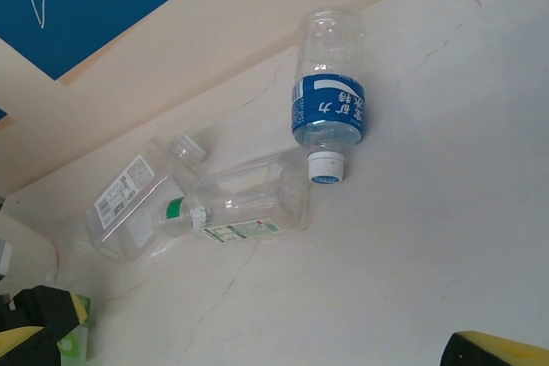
Query: Would tapping the white label near 138,175 from the left move it closer to the middle of the image?
[A] no [B] yes
Result: B
Query: Starting at the blue-labelled bottle near 329,98 and applying the offset to the white label near 138,175 twice, on which side of the white label near 138,175 do you land, right or left?
[A] right [B] left
Result: B
